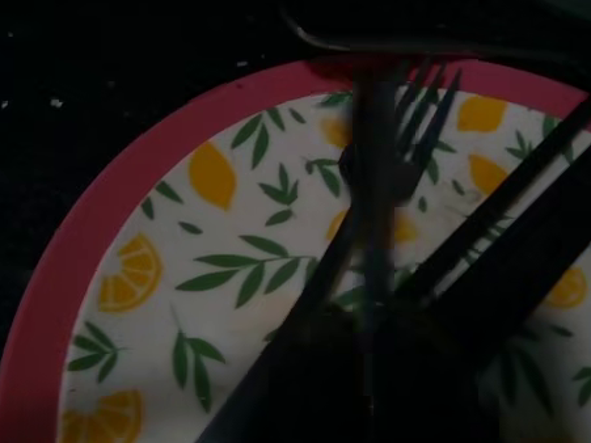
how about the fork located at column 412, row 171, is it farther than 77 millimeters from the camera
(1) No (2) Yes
2
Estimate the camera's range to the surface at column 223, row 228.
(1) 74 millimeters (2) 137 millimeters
2
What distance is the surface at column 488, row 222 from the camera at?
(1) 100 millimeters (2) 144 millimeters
2
